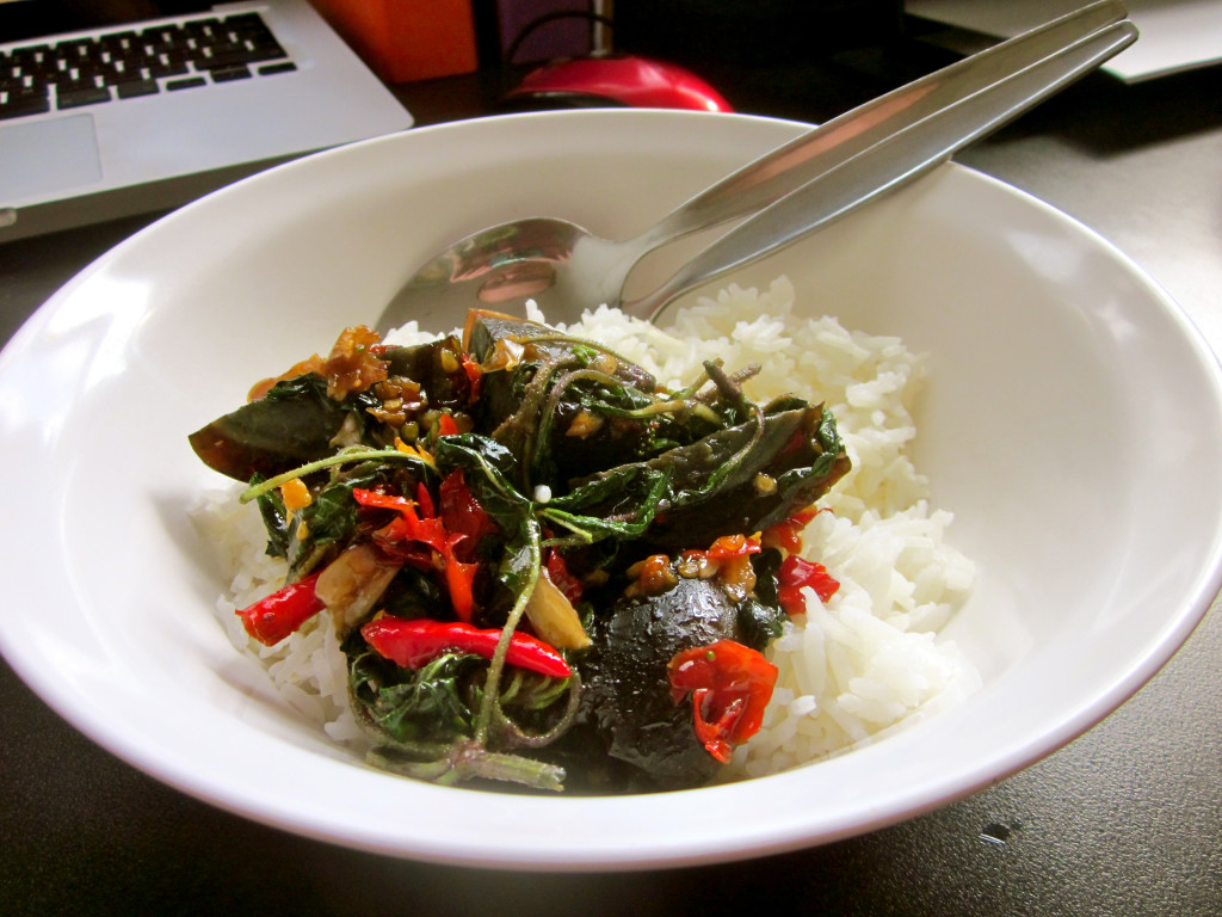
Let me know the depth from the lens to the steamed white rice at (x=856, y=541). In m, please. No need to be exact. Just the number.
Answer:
0.22
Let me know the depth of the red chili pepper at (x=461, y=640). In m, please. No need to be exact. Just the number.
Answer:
0.19
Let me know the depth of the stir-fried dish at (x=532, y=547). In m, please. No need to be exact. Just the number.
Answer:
0.19
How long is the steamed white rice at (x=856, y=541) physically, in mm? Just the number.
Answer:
143
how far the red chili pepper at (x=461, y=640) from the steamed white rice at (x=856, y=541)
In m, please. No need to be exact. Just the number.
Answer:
0.08
